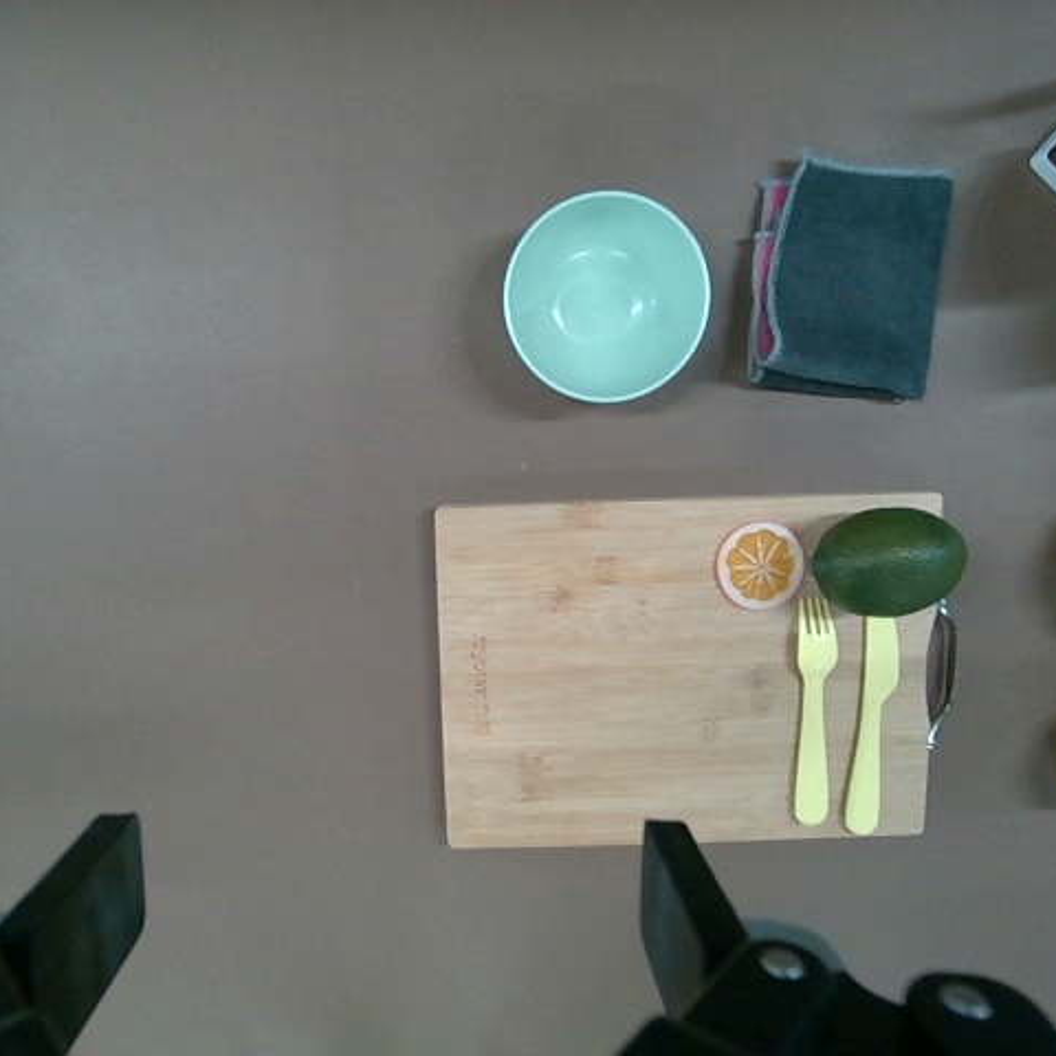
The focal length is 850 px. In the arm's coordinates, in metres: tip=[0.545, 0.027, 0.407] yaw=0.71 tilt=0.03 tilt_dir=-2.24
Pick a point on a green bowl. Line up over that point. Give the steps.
Green bowl: at (606, 280)
Where the gripper would land: (452, 549)
Error right in the image ≈ 0.099 m
Error up in the image ≈ 0.170 m
Image right, in the arm's axes = (cos(yaw), sin(yaw)) = (cos(0.71), sin(0.71)) = (0.758, 0.652)
Image up, in the arm's axes = (-sin(yaw), cos(yaw)) = (-0.652, 0.758)
Move = error right * image right + error up * image up = 0.099 * (0.758, 0.652) + 0.170 * (-0.652, 0.758) = (-0.036, 0.193) m
Goal = tip + move = (0.545, 0.027) + (-0.036, 0.193) = (0.509, 0.220) m
Distance to move = sqrt((-0.036)^2 + 0.193^2) = 0.196 m
Already lined up (within 0.02 m)? 0.196 >= 0.02, so no
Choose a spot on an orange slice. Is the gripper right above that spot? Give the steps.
Orange slice: at (762, 562)
Where the gripper would land: (452, 549)
Error right in the image ≈ 0.201 m
Error up in the image ≈ -0.010 m
Image right, in the arm's axes = (cos(yaw), sin(yaw)) = (cos(0.71), sin(0.71)) = (0.758, 0.652)
Image up, in the arm's axes = (-sin(yaw), cos(yaw)) = (-0.652, 0.758)
Move = error right * image right + error up * image up = 0.201 * (0.758, 0.652) + (-0.010) * (-0.652, 0.758) = (0.159, 0.123) m
Goal = tip + move = (0.545, 0.027) + (0.159, 0.123) = (0.704, 0.150) m
Distance to move = sqrt(0.159^2 + 0.123^2) = 0.201 m
Lined up (within 0.02 m)? 0.201 >= 0.02, so no
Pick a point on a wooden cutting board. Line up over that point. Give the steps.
Wooden cutting board: at (614, 698)
Where the gripper would land: (452, 549)
Error right in the image ≈ 0.107 m
Error up in the image ≈ -0.103 m
Image right, in the arm's axes = (cos(yaw), sin(yaw)) = (cos(0.71), sin(0.71)) = (0.758, 0.652)
Image up, in the arm's axes = (-sin(yaw), cos(yaw)) = (-0.652, 0.758)
Move = error right * image right + error up * image up = 0.107 * (0.758, 0.652) + (-0.103) * (-0.652, 0.758) = (0.148, -0.008) m
Goal = tip + move = (0.545, 0.027) + (0.148, -0.008) = (0.693, 0.019) m
Distance to move = sqrt(0.148^2 + (-0.008)^2) = 0.148 m
Already lined up (within 0.02 m)? 0.148 >= 0.02, so no
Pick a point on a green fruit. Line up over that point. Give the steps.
Green fruit: at (883, 562)
Where the gripper would land: (452, 549)
Error right in the image ≈ 0.254 m
Error up in the image ≈ -0.002 m
Image right, in the arm's axes = (cos(yaw), sin(yaw)) = (cos(0.71), sin(0.71)) = (0.758, 0.652)
Image up, in the arm's axes = (-sin(yaw), cos(yaw)) = (-0.652, 0.758)
Move = error right * image right + error up * image up = 0.254 * (0.758, 0.652) + (-0.002) * (-0.652, 0.758) = (0.194, 0.164) m
Goal = tip + move = (0.545, 0.027) + (0.194, 0.164) = (0.739, 0.191) m
Distance to move = sqrt(0.194^2 + 0.164^2) = 0.254 m
Already lined up (within 0.02 m)? 0.254 >= 0.02, so no
